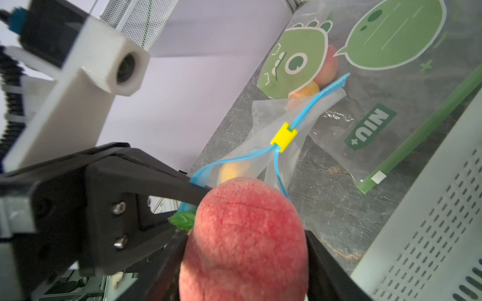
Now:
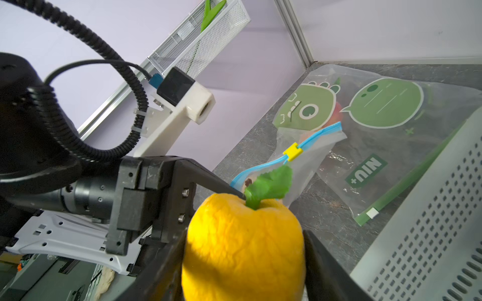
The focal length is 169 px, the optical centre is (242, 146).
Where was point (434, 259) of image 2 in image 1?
[461, 228]
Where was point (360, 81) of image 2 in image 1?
[358, 10]
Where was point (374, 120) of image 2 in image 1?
[379, 59]
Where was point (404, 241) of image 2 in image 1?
[426, 219]
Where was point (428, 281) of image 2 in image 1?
[452, 253]
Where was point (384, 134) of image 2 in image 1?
[392, 76]
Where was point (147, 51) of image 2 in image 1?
hidden
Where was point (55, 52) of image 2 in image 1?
out of view
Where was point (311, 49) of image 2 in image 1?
out of view
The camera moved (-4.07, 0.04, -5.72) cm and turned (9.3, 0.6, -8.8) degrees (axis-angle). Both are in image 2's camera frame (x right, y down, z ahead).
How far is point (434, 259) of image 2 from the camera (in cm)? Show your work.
In image 1: (461, 228)
Lens distortion: small, but non-square pixels can throw off triangulation
Depth: about 19.9 cm
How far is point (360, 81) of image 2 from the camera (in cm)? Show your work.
In image 1: (358, 10)
Lens distortion: small, but non-square pixels can throw off triangulation
Depth: about 37.1 cm
